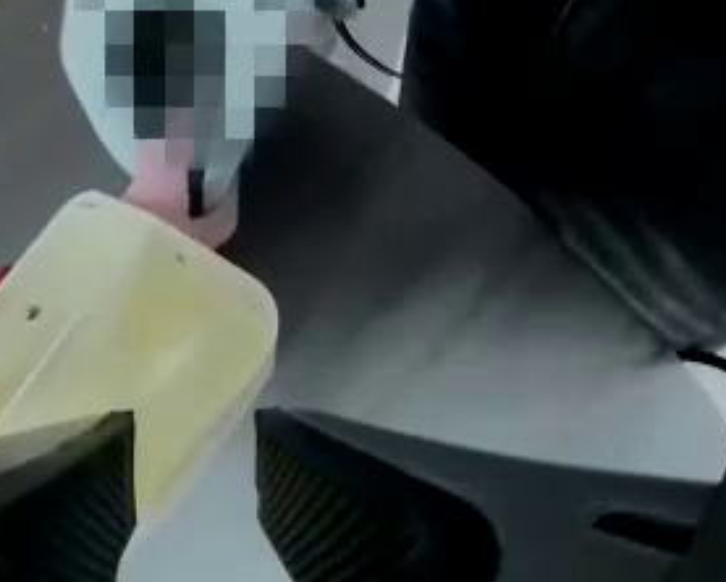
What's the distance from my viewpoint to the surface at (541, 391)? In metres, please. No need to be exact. 0.23
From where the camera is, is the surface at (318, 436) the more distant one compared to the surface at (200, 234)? nope
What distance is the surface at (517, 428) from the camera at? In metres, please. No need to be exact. 0.22
